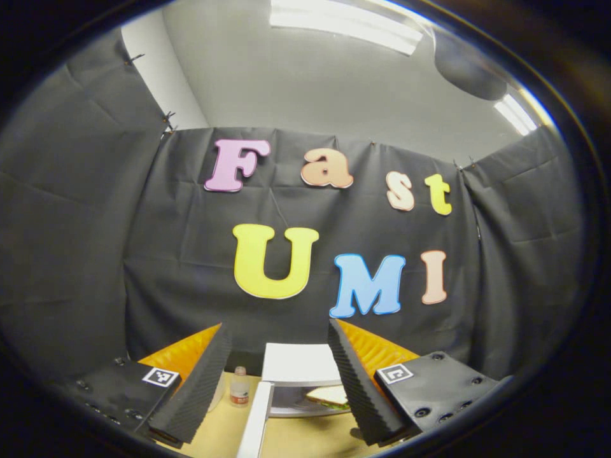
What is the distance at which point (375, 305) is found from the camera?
0.813m

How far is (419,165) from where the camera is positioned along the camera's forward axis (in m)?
1.128

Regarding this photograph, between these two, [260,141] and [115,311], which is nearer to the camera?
[115,311]

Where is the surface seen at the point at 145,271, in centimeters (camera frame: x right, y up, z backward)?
(-66.7, -20.7, -64.4)

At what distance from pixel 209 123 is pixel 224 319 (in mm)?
2853

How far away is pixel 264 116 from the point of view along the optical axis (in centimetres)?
219.7

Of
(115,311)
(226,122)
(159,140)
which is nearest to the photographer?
(115,311)

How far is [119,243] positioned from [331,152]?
1159 millimetres

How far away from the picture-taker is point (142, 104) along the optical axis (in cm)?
62.0

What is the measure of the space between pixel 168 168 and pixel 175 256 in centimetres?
52.6

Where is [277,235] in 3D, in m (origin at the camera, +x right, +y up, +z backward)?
(-0.116, -0.031, -0.829)

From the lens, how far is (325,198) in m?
0.925

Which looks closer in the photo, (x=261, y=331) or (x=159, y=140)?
(x=261, y=331)

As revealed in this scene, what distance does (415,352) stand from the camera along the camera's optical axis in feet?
2.415

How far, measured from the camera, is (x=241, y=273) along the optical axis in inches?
29.19

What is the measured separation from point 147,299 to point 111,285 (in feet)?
0.589

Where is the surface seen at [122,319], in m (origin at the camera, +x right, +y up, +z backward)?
(-0.786, -0.461, -0.529)

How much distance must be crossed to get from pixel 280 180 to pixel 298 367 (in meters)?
0.864

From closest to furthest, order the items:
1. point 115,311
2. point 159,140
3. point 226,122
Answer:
point 115,311 < point 159,140 < point 226,122

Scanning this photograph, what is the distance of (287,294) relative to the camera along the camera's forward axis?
0.745m

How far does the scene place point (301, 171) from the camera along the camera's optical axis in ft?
3.145

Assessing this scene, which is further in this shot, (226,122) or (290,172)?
(226,122)

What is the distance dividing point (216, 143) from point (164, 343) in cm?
117.8
